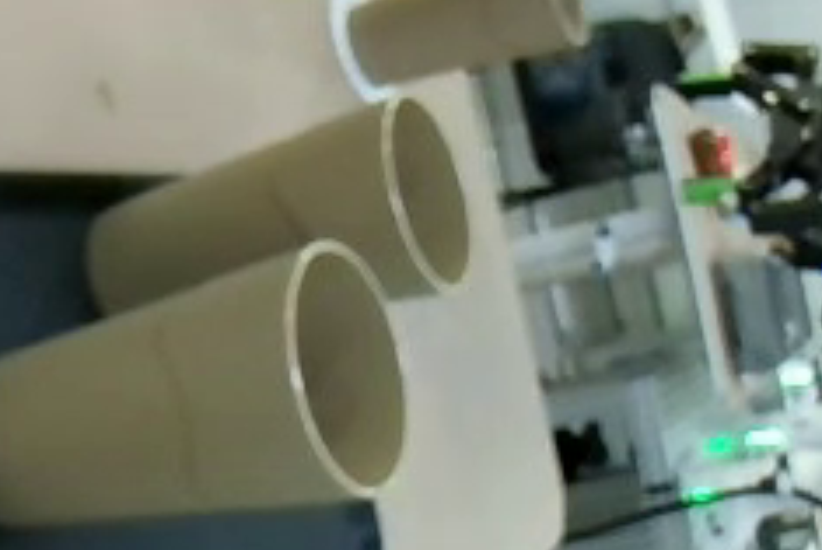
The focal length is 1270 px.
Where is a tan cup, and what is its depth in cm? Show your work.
Pixel: (246, 390)
Edges: (143, 309), (216, 509)
Apparent span = sqrt((216 - 143)**2 + (509 - 309)**2) = 213 px
Actual span ~ 7.1 cm
Distance from the camera = focal length * actual span / apparent span = 1270 * 7.1 / 213 = 42.3 cm
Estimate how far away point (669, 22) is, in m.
4.243
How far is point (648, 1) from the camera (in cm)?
424.1
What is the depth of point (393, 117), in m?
0.523
